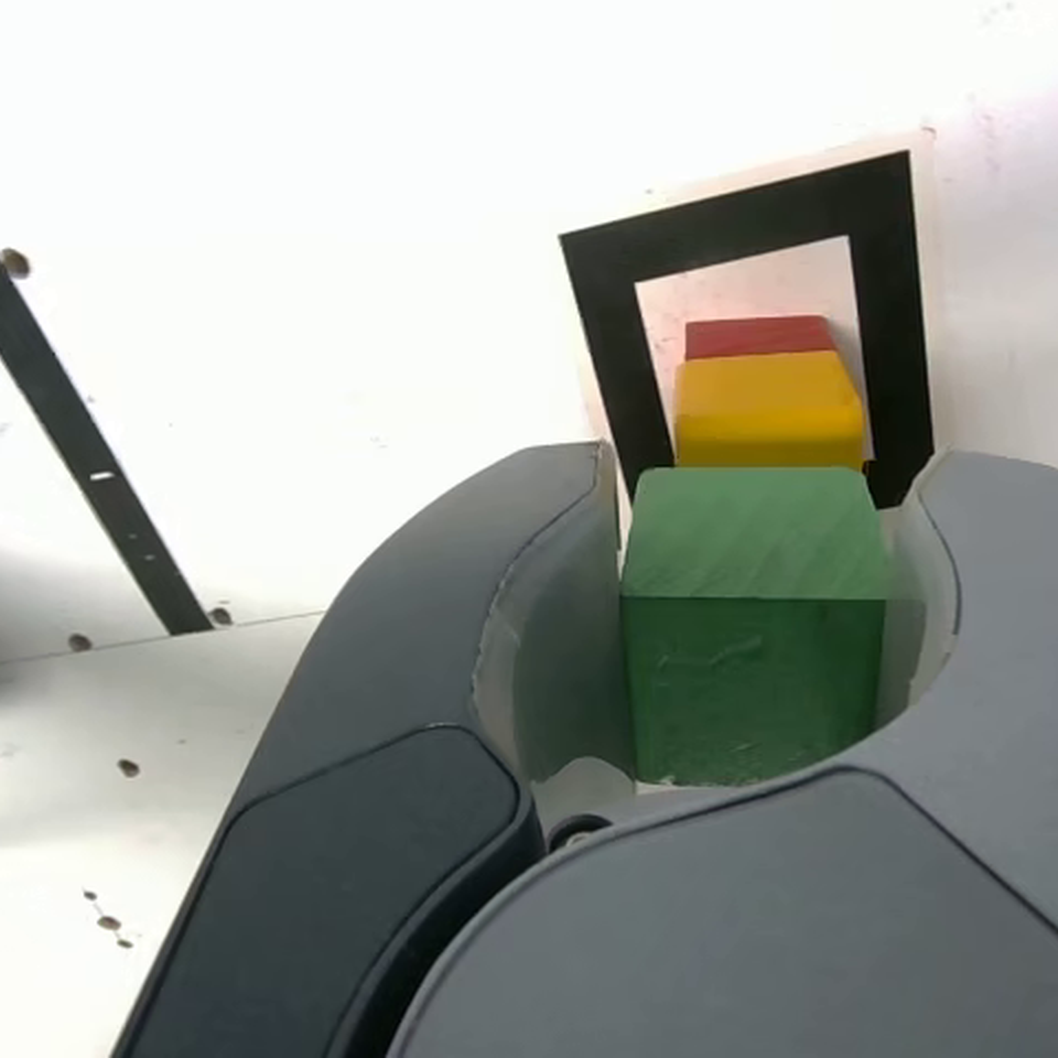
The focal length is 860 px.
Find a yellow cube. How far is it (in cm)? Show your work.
Location: (774, 408)
Endpoints: (677, 409), (862, 409)
Apparent size = 862 - 677 = 185 px
Real size ≈ 4.1 cm
Distance from the camera = focal length · real size / apparent size = 860 · 4.1 / 185 = 19.1 cm
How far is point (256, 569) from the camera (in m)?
0.313
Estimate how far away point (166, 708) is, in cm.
35.2
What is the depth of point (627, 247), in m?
0.247
